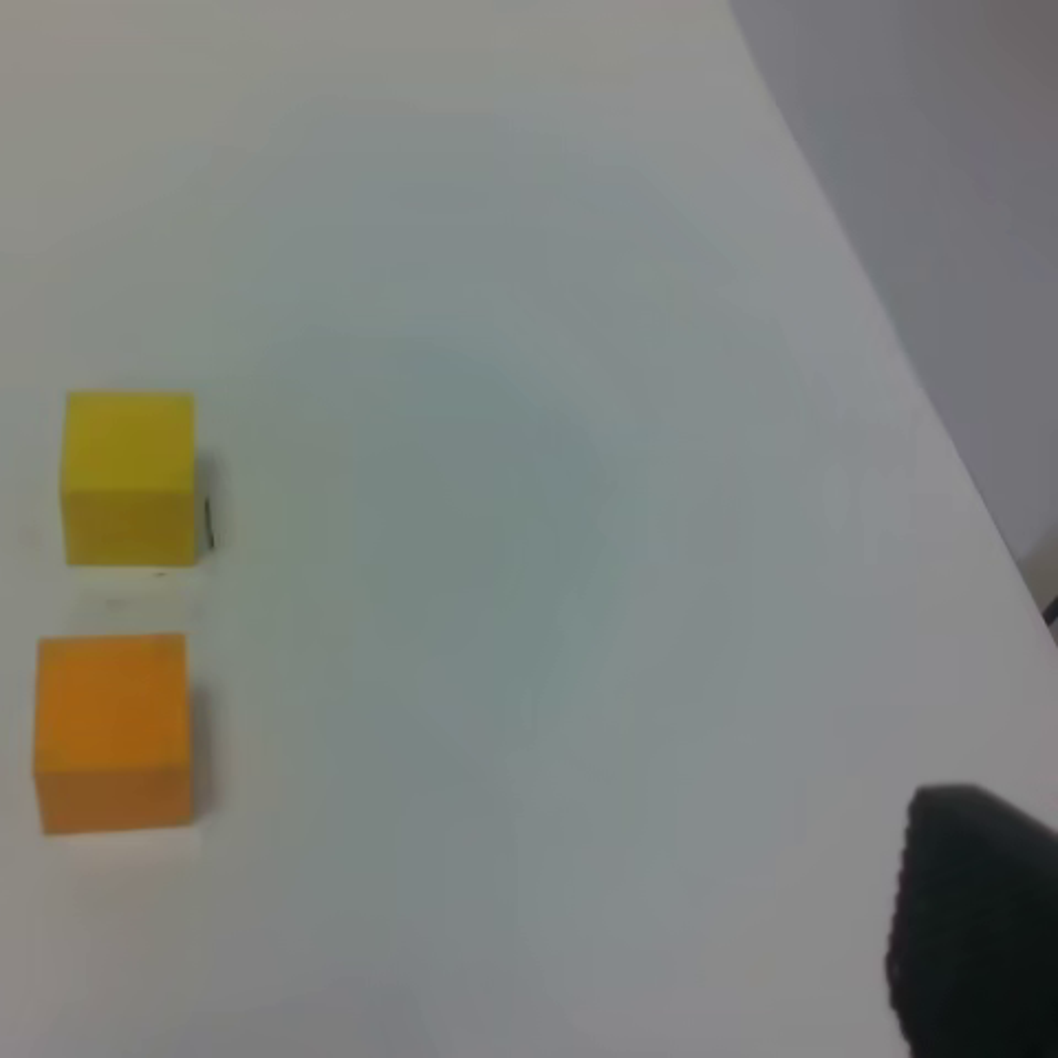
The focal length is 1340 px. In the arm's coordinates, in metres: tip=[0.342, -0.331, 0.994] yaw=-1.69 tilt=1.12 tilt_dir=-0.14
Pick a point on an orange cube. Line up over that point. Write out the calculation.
Orange cube: at (111, 695)
Going straight down, the gripper lands: below the image
Error right in the image ≈ -0.050 m
Error up in the image ≈ 0.148 m
Image right, in the arm's axes = (cos(yaw), sin(yaw)) = (cos(-1.69), sin(-1.69)) = (-0.119, -0.993)
Image up, in the arm's axes = (-sin(yaw), cos(yaw)) = (0.993, -0.119)
Move = error right * image right + error up * image up = -0.050 * (-0.119, -0.993) + 0.148 * (0.993, -0.119) = (0.153, 0.032) m
Target = tip + move = (0.342, -0.331) + (0.153, 0.032) = (0.495, -0.299) m
Distance to move = sqrt(0.153^2 + 0.032^2) = 0.156 m
Lined up already (within 0.02 m)? 0.156 >= 0.02, so no
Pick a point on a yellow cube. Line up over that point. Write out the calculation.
Yellow cube: at (128, 441)
Going straight down, the gripper lands: below the image
Error right in the image ≈ -0.054 m
Error up in the image ≈ 0.239 m
Image right, in the arm's axes = (cos(yaw), sin(yaw)) = (cos(-1.69), sin(-1.69)) = (-0.119, -0.993)
Image up, in the arm's axes = (-sin(yaw), cos(yaw)) = (0.993, -0.119)
Move = error right * image right + error up * image up = -0.054 * (-0.119, -0.993) + 0.239 * (0.993, -0.119) = (0.244, 0.025) m
Target = tip + move = (0.342, -0.331) + (0.244, 0.025) = (0.586, -0.306) m
Distance to move = sqrt(0.244^2 + 0.025^2) = 0.245 m
Lined up already (within 0.02 m)? 0.245 >= 0.02, so no
